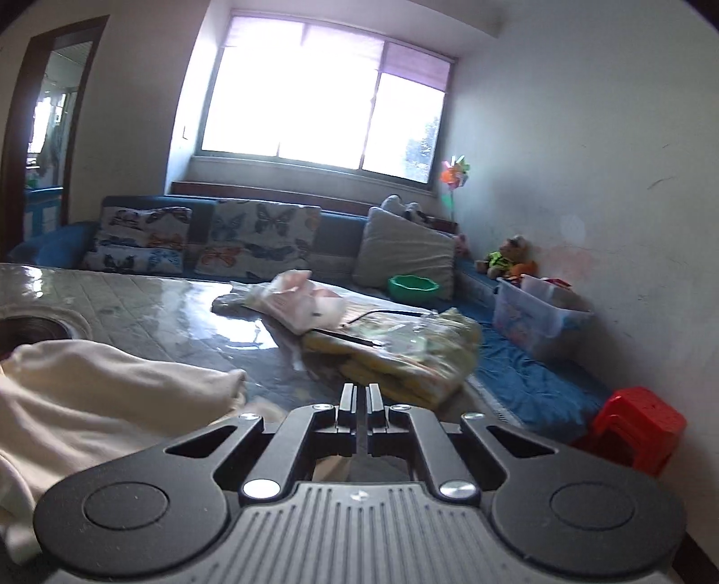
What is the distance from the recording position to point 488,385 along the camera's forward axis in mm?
992

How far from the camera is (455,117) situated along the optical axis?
242.4 cm

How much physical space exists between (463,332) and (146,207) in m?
1.924

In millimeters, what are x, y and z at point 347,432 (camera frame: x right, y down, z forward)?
(-3, 35, 91)

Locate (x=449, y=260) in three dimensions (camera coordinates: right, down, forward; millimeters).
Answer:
(547, -308, 1963)

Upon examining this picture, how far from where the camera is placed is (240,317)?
0.464 m

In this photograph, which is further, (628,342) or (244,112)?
(244,112)

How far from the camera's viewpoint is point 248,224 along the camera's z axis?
1.710 m

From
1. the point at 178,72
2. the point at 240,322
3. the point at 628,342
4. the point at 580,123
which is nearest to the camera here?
the point at 240,322

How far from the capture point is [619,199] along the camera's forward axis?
108.2 centimetres

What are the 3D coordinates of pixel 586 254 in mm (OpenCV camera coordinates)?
(1059, -264, 1285)

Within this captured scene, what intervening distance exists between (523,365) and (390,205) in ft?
4.320

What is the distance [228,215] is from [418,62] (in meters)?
2.219

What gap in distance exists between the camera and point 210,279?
1555mm

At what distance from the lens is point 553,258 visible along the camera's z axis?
1492mm

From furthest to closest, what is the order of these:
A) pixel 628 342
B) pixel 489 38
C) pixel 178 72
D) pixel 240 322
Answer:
pixel 489 38
pixel 178 72
pixel 628 342
pixel 240 322

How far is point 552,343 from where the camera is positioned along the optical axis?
119.4 cm

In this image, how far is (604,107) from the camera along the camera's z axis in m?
1.080

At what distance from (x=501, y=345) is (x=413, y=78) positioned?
2461mm

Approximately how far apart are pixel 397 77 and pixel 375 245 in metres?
1.770

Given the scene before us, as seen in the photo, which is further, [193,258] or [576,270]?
[193,258]

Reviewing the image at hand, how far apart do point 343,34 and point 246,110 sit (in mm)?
1086

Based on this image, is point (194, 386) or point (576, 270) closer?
point (194, 386)
